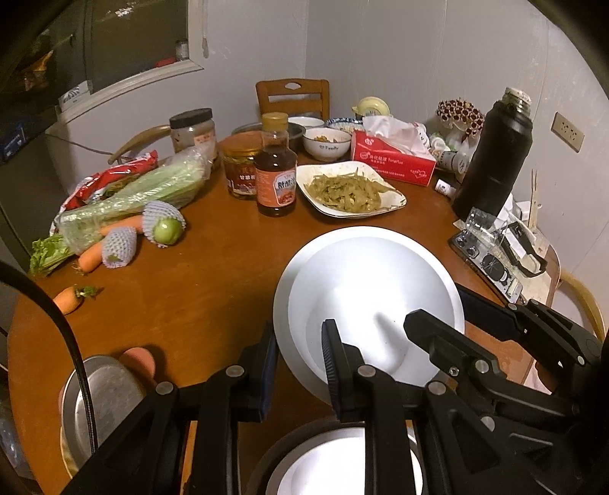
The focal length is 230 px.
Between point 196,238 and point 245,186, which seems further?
point 245,186

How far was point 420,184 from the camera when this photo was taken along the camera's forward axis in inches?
17.53

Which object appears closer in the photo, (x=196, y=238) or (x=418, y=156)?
(x=196, y=238)

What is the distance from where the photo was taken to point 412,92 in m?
0.660

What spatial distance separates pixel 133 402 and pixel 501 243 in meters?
0.587

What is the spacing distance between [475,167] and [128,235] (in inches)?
23.08

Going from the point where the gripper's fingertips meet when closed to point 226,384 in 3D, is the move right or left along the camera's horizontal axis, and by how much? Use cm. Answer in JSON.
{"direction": "left", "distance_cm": 2.6}

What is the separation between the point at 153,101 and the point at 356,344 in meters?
1.351

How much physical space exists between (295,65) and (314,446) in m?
1.598

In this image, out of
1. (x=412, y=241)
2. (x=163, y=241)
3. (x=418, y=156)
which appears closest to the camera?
(x=412, y=241)

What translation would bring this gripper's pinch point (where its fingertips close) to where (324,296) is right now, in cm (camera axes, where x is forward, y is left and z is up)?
(2.1, -1.5, 1.5)

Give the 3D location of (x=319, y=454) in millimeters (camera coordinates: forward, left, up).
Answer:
(117, -11, -123)

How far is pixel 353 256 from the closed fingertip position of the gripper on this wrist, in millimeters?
56

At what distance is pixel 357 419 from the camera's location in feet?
0.219

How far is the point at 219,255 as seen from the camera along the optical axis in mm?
298

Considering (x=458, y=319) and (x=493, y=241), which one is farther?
(x=493, y=241)

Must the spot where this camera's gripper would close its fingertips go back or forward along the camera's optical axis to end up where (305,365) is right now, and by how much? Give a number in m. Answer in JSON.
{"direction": "back", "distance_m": 0.029}

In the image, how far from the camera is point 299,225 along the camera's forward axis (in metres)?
0.341

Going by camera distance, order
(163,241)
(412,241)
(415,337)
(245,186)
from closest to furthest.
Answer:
1. (415,337)
2. (412,241)
3. (163,241)
4. (245,186)

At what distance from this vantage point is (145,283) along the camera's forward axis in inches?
10.24

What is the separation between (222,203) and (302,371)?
1.127 ft

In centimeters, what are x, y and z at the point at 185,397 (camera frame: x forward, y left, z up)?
(6.7, 4.2, -4.7)

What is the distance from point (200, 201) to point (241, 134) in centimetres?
14.0

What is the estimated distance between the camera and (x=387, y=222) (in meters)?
0.360

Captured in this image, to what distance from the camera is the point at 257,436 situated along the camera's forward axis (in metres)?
0.164

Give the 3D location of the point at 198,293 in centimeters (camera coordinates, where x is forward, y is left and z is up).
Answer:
(25.8, 12.3, -3.3)

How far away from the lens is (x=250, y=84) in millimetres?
1003
